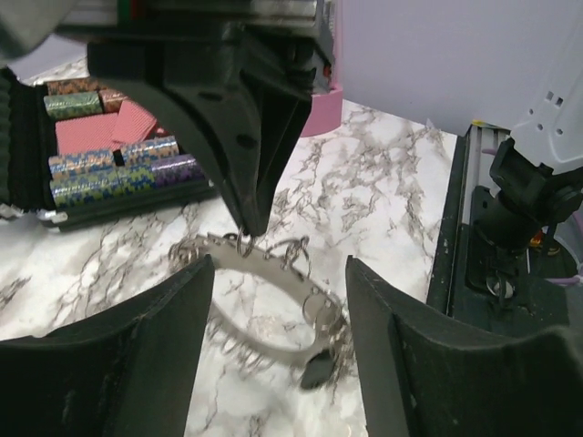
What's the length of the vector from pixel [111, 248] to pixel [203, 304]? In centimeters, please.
30.7 centimeters.
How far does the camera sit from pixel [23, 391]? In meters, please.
0.049 meters.
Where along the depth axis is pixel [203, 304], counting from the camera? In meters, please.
0.129 meters.
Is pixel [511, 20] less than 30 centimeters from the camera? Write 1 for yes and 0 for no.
0
